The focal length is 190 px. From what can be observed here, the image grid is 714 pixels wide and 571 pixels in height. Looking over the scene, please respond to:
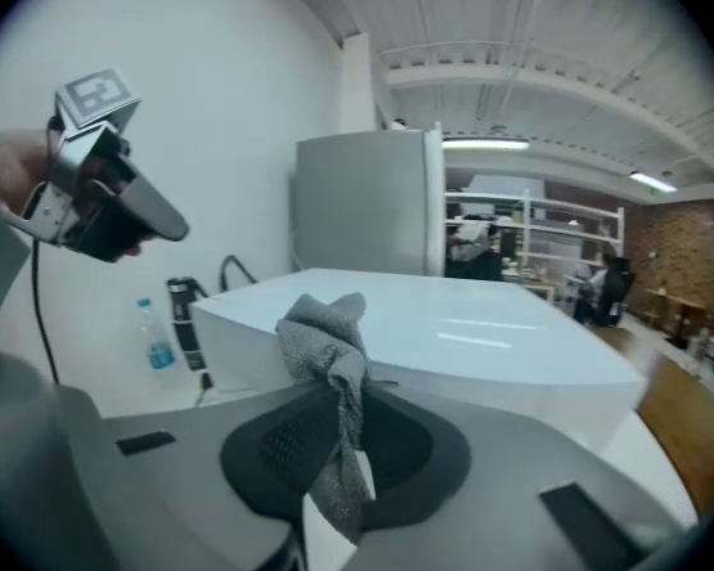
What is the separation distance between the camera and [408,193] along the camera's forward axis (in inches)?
24.98

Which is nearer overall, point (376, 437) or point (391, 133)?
point (376, 437)

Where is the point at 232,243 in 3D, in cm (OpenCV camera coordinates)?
(-42.5, -14.4, 58.4)

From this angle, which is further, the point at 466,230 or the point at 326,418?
the point at 466,230

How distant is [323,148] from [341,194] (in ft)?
0.663

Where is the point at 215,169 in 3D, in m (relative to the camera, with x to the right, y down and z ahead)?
(-0.452, -0.377, 0.481)

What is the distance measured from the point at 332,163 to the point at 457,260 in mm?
1192

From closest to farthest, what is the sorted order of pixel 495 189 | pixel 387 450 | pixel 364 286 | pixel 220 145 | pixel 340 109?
pixel 387 450
pixel 364 286
pixel 220 145
pixel 340 109
pixel 495 189

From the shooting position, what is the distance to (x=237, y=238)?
1.976ft

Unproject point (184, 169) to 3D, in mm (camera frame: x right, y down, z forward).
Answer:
(-491, -336, 389)

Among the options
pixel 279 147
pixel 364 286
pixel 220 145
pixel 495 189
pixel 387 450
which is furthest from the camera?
pixel 495 189

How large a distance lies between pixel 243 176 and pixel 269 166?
151 mm

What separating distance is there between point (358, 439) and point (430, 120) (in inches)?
133.36

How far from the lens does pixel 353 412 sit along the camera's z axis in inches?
3.57

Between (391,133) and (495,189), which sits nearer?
(391,133)

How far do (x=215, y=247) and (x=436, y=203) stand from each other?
0.748m

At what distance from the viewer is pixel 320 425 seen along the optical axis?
7.8cm

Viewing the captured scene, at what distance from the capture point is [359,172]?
2.122 feet

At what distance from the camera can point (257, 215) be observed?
26.55 inches

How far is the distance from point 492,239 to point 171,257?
1.818 m

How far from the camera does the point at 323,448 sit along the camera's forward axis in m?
0.080

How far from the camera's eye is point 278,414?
0.061m

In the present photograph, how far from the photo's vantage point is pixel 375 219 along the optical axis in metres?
0.680
